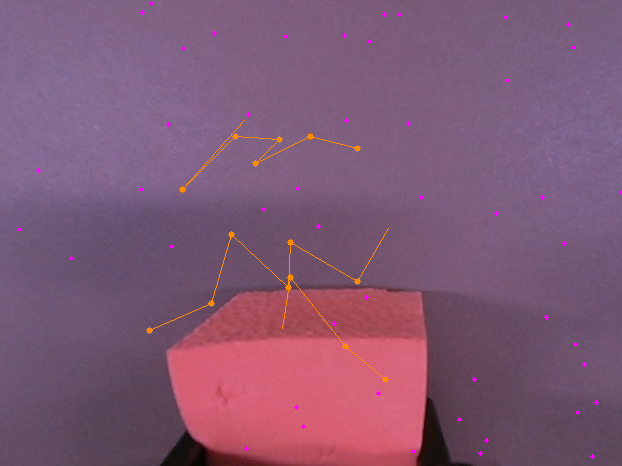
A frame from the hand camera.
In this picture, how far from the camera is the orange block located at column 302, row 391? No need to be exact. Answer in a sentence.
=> It's 123 mm away.
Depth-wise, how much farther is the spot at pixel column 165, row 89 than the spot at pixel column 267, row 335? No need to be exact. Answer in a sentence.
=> I'd say 78 mm.
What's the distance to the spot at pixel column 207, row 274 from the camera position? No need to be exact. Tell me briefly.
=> 206 mm or so.
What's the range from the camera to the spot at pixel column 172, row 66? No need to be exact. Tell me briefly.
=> 203 mm from the camera.
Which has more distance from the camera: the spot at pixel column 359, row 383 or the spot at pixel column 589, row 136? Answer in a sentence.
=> I'd go with the spot at pixel column 589, row 136.
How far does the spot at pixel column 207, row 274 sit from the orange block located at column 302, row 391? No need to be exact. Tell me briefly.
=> Estimated: 92 mm.
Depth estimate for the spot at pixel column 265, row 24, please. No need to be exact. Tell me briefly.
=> Somewhere near 195 mm.
